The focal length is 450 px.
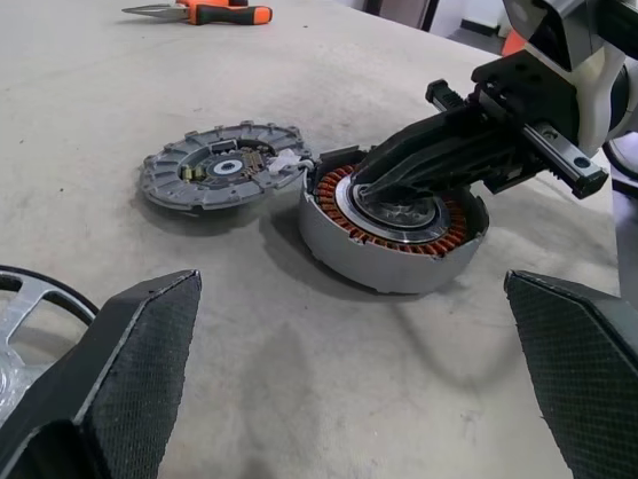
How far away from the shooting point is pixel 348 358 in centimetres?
17.8

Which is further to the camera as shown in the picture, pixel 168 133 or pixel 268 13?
pixel 268 13

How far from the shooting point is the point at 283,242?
8.78 inches

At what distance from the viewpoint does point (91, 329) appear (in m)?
0.068

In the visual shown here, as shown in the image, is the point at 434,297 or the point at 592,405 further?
the point at 434,297

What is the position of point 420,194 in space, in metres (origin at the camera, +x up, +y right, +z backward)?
(0.022, 0.049, -0.218)

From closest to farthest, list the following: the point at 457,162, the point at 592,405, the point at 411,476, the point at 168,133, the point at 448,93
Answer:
the point at 592,405 < the point at 411,476 < the point at 457,162 < the point at 448,93 < the point at 168,133

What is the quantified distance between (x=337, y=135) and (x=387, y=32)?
11.95 inches

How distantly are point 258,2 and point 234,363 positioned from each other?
51.5 cm

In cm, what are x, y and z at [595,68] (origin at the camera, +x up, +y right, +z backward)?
(7.2, 11.5, -18.8)

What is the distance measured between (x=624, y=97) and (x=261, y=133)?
7.40 inches

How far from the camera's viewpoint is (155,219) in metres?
0.219

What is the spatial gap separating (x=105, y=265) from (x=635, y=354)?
0.187 meters

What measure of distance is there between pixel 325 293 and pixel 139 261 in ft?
0.273

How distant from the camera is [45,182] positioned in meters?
0.225

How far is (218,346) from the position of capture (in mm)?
171

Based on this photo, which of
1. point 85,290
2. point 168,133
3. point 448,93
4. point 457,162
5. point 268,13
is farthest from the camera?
point 268,13

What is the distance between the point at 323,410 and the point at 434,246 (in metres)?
0.088

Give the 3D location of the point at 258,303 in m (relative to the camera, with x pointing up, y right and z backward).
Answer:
(-0.027, -0.026, -0.191)

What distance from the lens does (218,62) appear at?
0.385 metres

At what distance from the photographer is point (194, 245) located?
210 millimetres

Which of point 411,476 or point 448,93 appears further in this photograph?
point 448,93

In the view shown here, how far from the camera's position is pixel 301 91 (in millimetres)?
366
